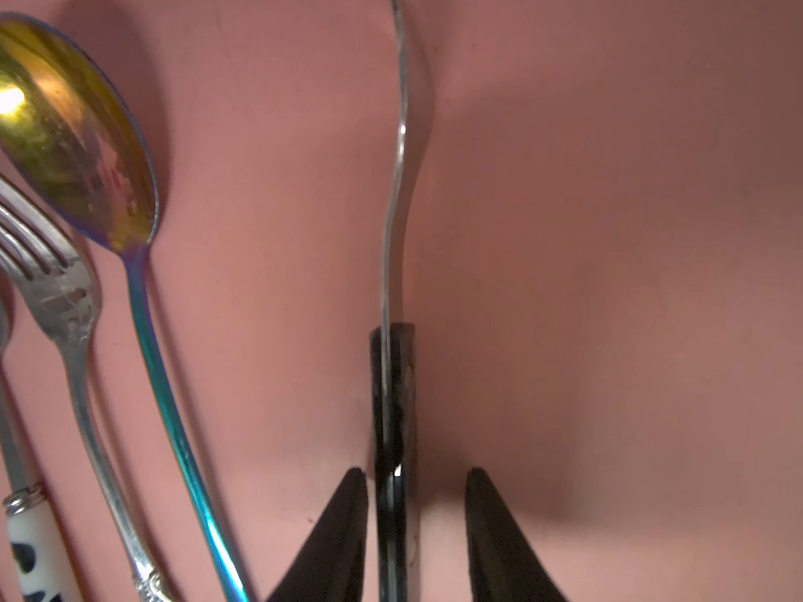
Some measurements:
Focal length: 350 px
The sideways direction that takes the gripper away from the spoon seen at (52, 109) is right.
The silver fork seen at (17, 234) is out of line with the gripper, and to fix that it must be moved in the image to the right.
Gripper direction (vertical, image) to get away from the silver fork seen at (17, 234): down.
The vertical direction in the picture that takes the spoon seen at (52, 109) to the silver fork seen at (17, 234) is down.
